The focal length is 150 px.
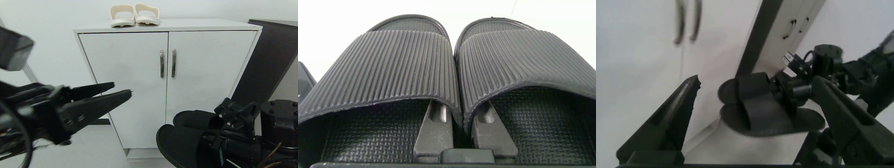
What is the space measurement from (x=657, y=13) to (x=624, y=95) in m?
0.165

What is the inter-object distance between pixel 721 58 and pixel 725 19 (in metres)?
0.123

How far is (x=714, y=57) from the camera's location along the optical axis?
0.472 metres

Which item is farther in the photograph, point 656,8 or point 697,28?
point 697,28

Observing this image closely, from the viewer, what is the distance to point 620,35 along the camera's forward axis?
231 mm

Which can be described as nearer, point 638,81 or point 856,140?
point 856,140

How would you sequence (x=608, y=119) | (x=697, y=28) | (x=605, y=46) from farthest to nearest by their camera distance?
(x=697, y=28) > (x=608, y=119) > (x=605, y=46)

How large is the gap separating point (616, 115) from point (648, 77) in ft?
0.303

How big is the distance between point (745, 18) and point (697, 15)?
0.678 feet

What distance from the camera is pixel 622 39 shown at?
23.7 centimetres

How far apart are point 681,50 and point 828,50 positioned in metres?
0.317

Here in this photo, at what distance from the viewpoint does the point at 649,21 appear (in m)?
0.257

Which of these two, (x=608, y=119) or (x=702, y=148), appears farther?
(x=702, y=148)

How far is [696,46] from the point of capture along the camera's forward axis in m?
0.382

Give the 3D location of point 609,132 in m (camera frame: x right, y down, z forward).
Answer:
(-0.267, 0.093, 0.301)

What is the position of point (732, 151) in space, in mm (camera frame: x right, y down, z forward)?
(-62, 393, 914)

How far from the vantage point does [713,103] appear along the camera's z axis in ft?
2.063

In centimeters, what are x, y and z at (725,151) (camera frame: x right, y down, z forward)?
(-10.3, 38.9, 90.3)

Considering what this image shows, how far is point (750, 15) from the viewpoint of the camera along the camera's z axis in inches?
19.69

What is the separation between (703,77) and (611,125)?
0.244 m

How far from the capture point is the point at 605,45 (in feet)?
0.729

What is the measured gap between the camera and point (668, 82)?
0.364m

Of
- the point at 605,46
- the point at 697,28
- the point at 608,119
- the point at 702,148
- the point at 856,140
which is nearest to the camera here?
the point at 856,140
